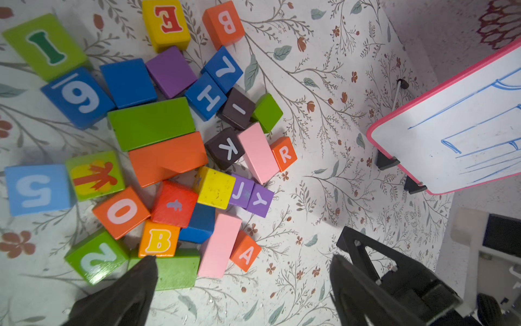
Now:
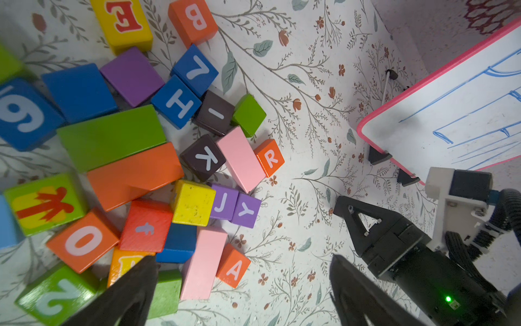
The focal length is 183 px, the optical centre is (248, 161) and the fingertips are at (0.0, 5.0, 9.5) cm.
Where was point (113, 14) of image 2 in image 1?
[160, 17]
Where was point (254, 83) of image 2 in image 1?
[272, 84]
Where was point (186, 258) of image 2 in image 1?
[205, 238]
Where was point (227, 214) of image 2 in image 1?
[243, 202]
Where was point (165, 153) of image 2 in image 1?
[193, 141]
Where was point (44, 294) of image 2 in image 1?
[87, 254]
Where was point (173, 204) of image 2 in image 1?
[197, 188]
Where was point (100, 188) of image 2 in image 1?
[138, 167]
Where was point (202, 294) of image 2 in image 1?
[216, 274]
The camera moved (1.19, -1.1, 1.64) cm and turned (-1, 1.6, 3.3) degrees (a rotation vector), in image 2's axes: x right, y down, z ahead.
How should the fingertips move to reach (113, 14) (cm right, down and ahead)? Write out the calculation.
In image 1: (160, 17)
Lens distortion: small
Corrected for the turn = (160, 17) rotated by (1, -1.6, -3.3) degrees = (144, 15)
Disparity in x = 144 − 113 = 31 px
Pixels from centre = 144 − 248 = -104 px
Depth = (focal length × move right − pixels from centre × move ahead) / disparity = (183 × 1.19 − (-104) × 1.64) / 31 = (217.77 − (-170.56)) / 31 = 388.33 / 31 = 12.5 cm
Right of the camera ≈ -9.2 cm
Down from the camera ≈ -9.5 cm
Offset = (right, down, depth) − fingertips = (-9.2, -9.5, 12.5) − (0.0, 5.0, 9.5) = (-9.2, -14.5, 3.0) cm
Between the fingers? no
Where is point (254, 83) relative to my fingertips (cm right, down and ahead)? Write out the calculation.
In image 1: (272, 84)
Lens distortion: small
Corrected for the turn = (272, 84) rotated by (1, -1.6, -3.3) degrees = (262, 79)
Disparity in x = 262 − 254 = 8 px, too small to triangulate
Depth by eye ≈ 20.0 cm
Right of the camera ≈ 0.7 cm
Down from the camera ≈ -8.0 cm
Offset = (right, down, depth) − fingertips = (0.7, -8.0, 20.0) − (0.0, 5.0, 9.5) = (0.7, -13.0, 10.5) cm
Between the fingers? no
